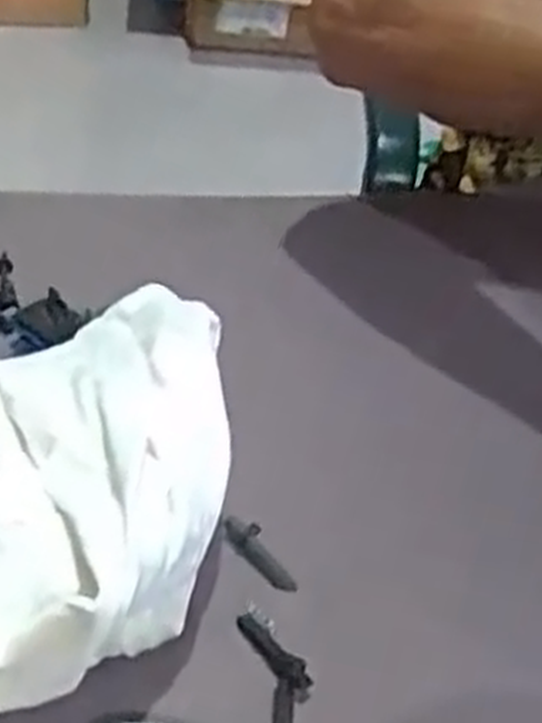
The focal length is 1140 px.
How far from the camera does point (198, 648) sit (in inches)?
14.68

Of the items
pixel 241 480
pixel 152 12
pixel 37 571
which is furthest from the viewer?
pixel 152 12

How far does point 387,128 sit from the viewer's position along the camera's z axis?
2.343ft

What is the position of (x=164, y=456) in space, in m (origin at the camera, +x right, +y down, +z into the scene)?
(-0.035, 0.031, 0.366)

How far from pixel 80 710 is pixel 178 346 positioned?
5.78 inches

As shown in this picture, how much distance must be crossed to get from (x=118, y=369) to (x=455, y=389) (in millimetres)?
169

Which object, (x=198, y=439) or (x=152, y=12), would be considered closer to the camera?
(x=198, y=439)

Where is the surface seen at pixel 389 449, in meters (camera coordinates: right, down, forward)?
(0.048, 0.036, 0.467)

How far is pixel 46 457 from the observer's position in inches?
14.34

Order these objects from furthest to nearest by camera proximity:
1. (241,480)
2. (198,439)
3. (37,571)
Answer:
1. (241,480)
2. (198,439)
3. (37,571)

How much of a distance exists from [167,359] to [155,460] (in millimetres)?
67

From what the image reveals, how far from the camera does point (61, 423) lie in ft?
1.222

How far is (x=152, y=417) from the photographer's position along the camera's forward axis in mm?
384

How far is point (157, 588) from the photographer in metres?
0.341

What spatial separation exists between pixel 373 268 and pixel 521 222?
0.343 ft

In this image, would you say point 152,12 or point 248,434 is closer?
point 248,434

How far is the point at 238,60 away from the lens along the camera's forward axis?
6.727ft

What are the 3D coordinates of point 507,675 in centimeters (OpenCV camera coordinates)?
(7.9, 10.6, 38.7)

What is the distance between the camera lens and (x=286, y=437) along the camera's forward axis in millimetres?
482

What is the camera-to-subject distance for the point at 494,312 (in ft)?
1.801

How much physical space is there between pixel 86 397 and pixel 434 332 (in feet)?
0.717

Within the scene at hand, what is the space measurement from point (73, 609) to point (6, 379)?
0.108m

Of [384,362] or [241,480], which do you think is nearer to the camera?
[241,480]
